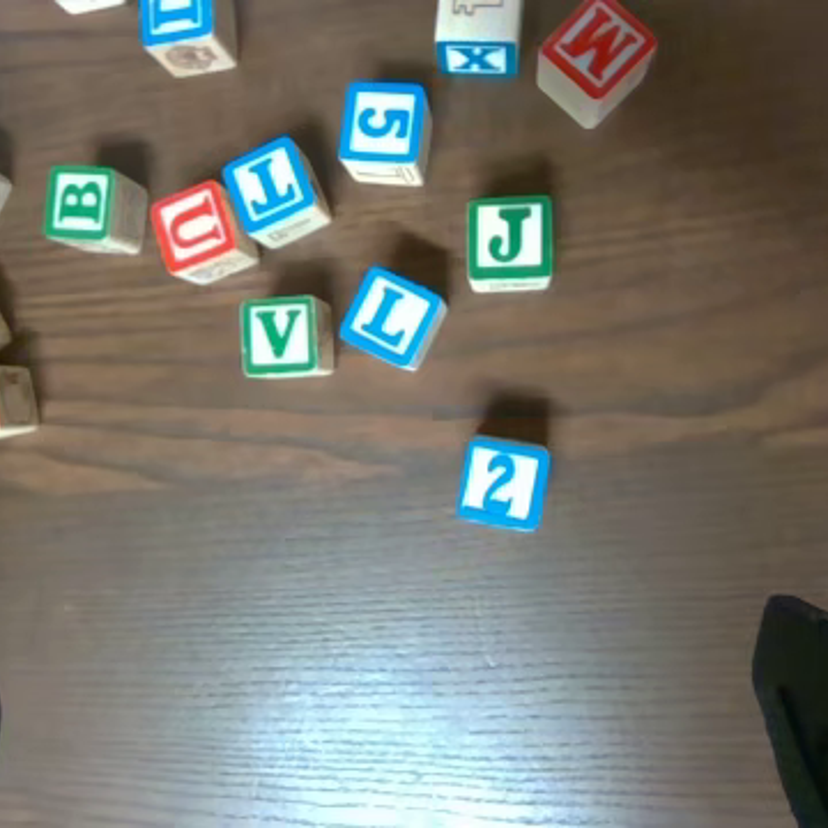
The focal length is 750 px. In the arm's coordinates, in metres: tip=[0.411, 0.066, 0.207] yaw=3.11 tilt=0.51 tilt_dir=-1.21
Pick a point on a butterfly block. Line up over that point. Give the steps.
Butterfly block: pixel (504, 470)
Spot straight below the gripper: (461, 516)
Error right in the image ≈ 0.017 m
Error up in the image ≈ 0.020 m
Image right, in the arm's axes = (cos(yaw), sin(yaw)) = (cos(3.11), sin(3.11)) = (-1.000, 0.032)
Image up, in the arm's axes = (-sin(yaw), cos(yaw)) = (-0.032, -1.000)
Move = error right * image right + error up * image up = 0.017 * (-1.000, 0.032) + 0.020 * (-0.032, -1.000) = (-0.018, -0.019) m
Goal = tip + move = (0.411, 0.066) + (-0.018, -0.019) = (0.393, 0.047) m
Distance to move = sqrt((-0.018)^2 + (-0.019)^2) = 0.026 m
Lined up already (within 0.02 m)? 0.026 >= 0.02, so no
